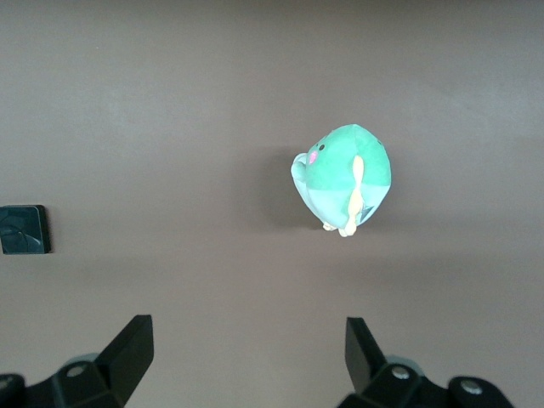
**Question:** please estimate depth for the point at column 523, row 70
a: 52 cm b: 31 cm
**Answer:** a

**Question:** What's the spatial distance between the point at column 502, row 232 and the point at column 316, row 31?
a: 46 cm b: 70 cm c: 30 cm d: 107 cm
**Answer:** a

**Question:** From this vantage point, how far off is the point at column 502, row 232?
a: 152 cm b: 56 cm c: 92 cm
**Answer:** b

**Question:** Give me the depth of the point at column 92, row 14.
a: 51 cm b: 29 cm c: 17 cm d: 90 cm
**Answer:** a

